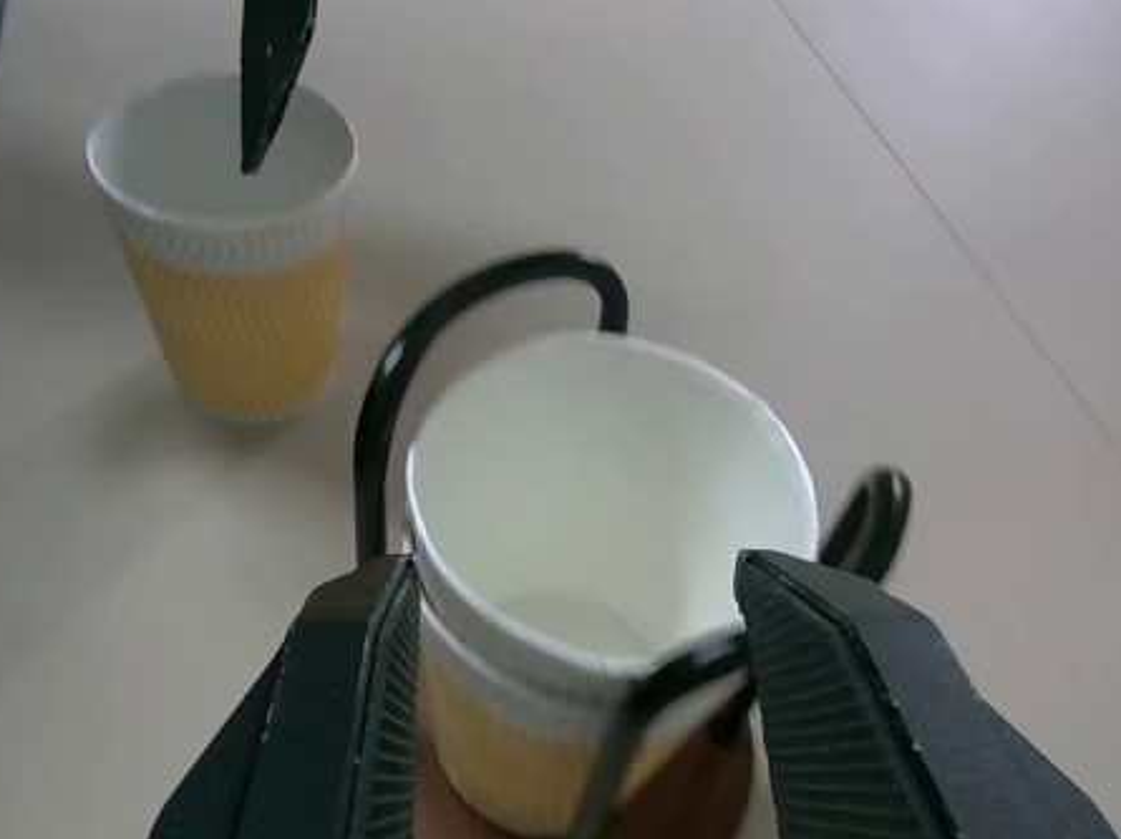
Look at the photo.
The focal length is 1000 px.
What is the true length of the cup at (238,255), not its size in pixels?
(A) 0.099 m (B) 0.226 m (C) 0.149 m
A
